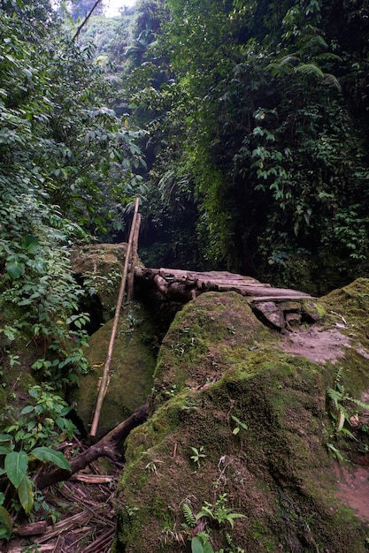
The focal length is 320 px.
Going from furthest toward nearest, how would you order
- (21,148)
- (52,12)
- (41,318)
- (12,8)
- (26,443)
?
(52,12) > (12,8) > (21,148) > (41,318) > (26,443)

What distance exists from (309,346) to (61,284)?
104 inches

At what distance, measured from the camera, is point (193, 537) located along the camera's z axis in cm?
149

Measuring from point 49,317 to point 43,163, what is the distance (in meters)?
3.04

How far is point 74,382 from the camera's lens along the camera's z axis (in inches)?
145

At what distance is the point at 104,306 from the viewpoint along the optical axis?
512cm

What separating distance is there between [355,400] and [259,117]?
580 centimetres

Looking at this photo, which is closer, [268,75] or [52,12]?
[268,75]

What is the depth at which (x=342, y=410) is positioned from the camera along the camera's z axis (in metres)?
2.04

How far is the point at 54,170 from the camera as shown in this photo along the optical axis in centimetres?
504

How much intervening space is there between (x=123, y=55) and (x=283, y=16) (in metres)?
16.9

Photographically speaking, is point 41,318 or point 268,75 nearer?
point 41,318

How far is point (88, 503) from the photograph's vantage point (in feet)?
8.31

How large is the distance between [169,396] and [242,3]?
8.98m

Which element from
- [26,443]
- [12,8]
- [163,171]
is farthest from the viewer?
[163,171]

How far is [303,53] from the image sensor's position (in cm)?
639

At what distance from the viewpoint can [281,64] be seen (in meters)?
5.86

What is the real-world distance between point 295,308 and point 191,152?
6.56 meters

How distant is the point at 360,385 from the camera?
2365mm

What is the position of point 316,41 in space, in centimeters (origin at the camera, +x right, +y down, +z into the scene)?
(251, -449, 609)

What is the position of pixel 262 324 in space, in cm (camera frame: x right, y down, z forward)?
(74, 46, 304)

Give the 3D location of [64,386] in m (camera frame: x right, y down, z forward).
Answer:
(-1.36, 1.25, 3.62)

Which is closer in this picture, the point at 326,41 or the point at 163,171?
the point at 326,41
